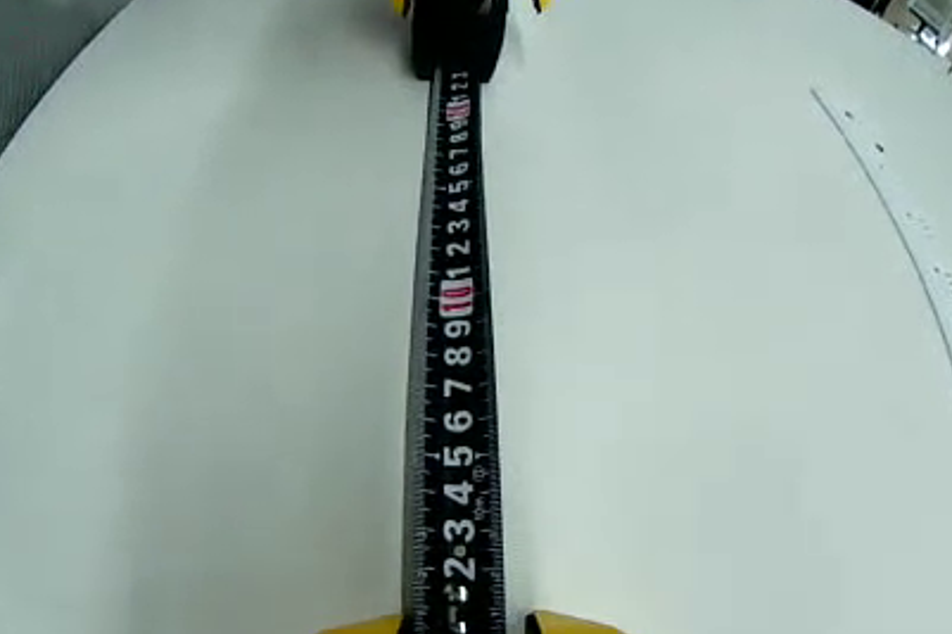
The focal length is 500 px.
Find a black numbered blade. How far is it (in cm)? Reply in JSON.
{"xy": [457, 606], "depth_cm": 11.5}
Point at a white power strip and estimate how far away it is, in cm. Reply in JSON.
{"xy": [889, 195], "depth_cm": 22.4}
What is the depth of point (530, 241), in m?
0.18
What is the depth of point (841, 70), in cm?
29.8
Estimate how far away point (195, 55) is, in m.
0.23
